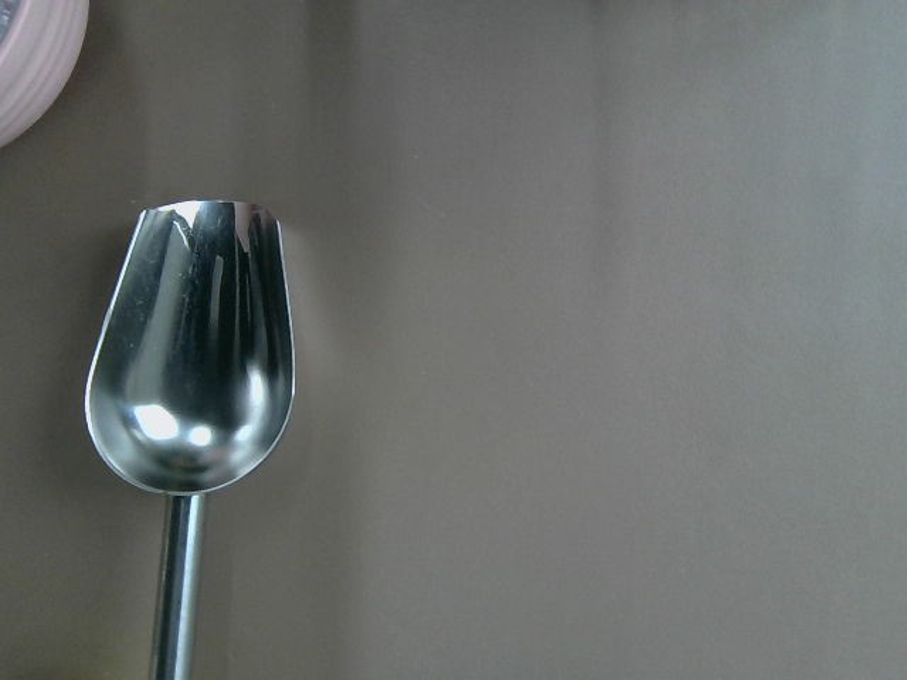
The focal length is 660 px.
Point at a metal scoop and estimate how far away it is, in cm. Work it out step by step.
Pixel: (190, 378)
Endpoints: (85, 408), (262, 458)
Apparent span = √((262 - 85)² + (458 - 408)²) = 184 px
Physical span ≈ 8.5 cm
Distance = focal length × physical span / apparent span = 660 × 8.5 / 184 = 30.5 cm
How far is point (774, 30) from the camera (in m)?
0.344
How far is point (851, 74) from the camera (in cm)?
34.4
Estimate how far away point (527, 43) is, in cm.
34.4
